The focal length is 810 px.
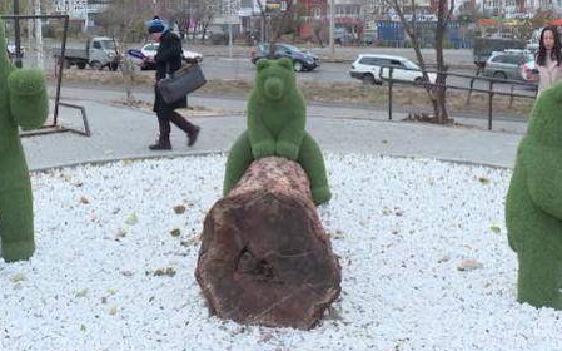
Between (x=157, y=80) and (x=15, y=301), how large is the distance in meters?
4.92

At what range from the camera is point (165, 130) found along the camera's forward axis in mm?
9018

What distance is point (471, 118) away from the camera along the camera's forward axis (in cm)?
1786

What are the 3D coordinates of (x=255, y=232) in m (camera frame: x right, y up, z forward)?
(-0.12, -0.28, 3.98)

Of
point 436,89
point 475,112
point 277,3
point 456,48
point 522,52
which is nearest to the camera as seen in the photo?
point 436,89

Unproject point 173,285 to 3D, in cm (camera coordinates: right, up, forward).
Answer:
(-61, -62, 459)

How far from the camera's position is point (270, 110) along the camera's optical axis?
5726mm

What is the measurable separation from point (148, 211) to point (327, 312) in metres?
2.32

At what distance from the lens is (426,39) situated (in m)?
46.0

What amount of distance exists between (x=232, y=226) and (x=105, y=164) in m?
4.23

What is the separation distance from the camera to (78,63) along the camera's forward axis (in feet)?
110

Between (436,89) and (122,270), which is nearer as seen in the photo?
(122,270)

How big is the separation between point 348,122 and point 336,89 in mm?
12234

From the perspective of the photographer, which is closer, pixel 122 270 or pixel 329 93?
pixel 122 270

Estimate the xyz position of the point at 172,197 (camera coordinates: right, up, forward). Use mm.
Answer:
(-874, -175, 6488)

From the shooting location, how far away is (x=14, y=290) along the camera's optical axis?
4.51m

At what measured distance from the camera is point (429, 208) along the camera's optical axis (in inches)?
248

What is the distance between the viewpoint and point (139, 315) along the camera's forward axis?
4206mm

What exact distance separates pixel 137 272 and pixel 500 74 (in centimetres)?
2479

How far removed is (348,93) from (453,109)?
14.2 ft

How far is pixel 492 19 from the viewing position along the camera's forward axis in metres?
51.6

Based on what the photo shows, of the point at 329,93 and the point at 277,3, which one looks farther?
the point at 277,3

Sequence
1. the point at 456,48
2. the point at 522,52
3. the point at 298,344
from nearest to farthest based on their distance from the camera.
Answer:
the point at 298,344 < the point at 522,52 < the point at 456,48
